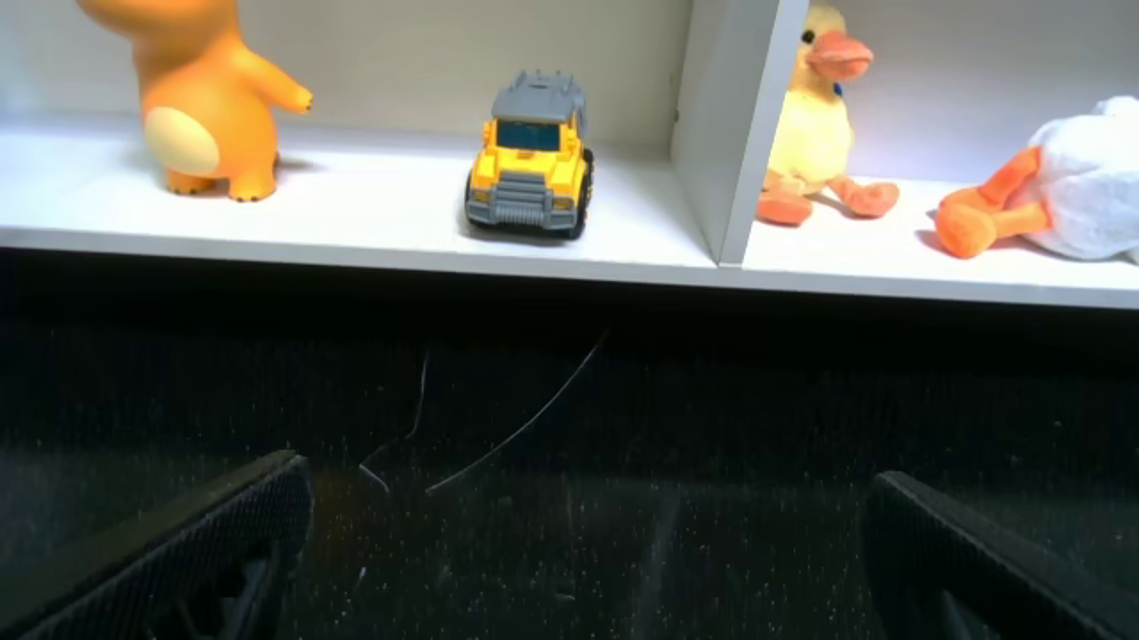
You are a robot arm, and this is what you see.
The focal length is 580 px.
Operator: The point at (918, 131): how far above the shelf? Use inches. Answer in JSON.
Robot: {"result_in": 1.3}
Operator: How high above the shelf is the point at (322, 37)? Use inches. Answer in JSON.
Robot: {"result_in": 2.5}
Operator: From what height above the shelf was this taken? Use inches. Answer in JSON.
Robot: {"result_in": 5.6}
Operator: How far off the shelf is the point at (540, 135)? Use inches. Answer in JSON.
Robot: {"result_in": 2.2}
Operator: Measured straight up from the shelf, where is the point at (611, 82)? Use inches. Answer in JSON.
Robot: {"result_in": 1.8}
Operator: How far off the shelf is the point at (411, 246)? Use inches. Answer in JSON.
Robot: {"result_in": 0.0}
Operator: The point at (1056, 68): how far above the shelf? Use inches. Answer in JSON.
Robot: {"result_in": 3.2}
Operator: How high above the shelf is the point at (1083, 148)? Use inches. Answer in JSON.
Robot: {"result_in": 2.4}
